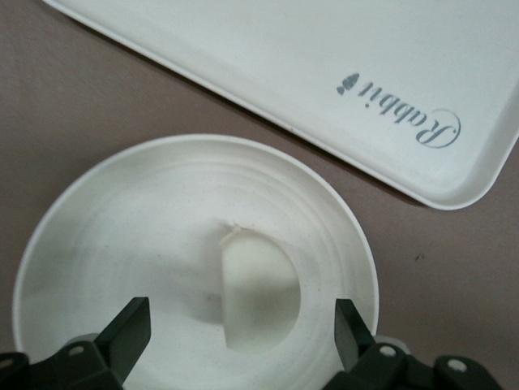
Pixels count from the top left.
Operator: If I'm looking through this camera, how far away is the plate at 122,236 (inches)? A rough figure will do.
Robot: 7
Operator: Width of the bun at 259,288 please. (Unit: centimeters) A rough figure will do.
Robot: 4
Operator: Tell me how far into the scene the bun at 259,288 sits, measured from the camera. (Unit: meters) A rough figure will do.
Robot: 0.17
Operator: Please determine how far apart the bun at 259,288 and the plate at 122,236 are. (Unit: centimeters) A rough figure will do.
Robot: 8
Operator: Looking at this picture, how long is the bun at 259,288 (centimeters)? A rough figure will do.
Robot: 7
